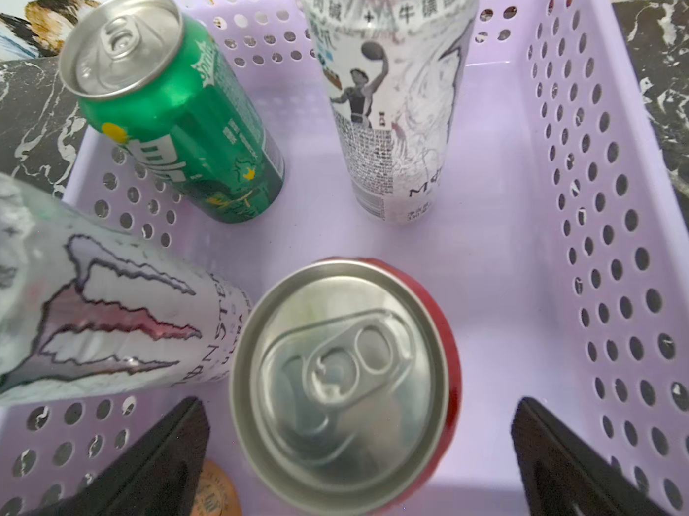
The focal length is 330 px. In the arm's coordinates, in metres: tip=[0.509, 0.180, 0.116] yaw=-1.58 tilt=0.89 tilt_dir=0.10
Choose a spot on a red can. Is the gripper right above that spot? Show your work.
Red can: pixel (346, 381)
Where the gripper would land: (361, 413)
Error right in the image ≈ -0.002 m
Error up in the image ≈ 0.008 m
Image right, in the arm's axes = (cos(yaw), sin(yaw)) = (cos(-1.58), sin(-1.58)) = (-0.009, -1.000)
Image up, in the arm's axes = (-sin(yaw), cos(yaw)) = (1.000, -0.009)
Move = error right × image right + error up × image up = -0.002 × (-0.009, -1.000) + 0.008 × (1.000, -0.009) = (0.008, 0.002) m
Target = tip + move = (0.509, 0.180) + (0.008, 0.002) = (0.517, 0.182) m
Distance to move = √(0.008² + 0.002²) = 0.008 m
Lined up (within 0.02 m)? 0.008 < 0.02, so yes
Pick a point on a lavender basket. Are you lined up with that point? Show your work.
Lavender basket: pixel (549, 250)
Where the gripper would land: (361, 413)
Error right in the image ≈ 0.100 m
Error up in the image ≈ 0.076 m
Image right, in the arm's axes = (cos(yaw), sin(yaw)) = (cos(-1.58), sin(-1.58)) = (-0.009, -1.000)
Image up, in the arm's axes = (-sin(yaw), cos(yaw)) = (1.000, -0.009)
Move = error right × image right + error up × image up = 0.100 × (-0.009, -1.000) + 0.076 × (1.000, -0.009) = (0.075, -0.101) m
Target = tip + move = (0.509, 0.180) + (0.075, -0.101) = (0.584, 0.079) m
Distance to move = √(0.075² + (-0.101)²) = 0.126 m
Lined up (within 0.02 m)? 0.126 ≥ 0.02, so no
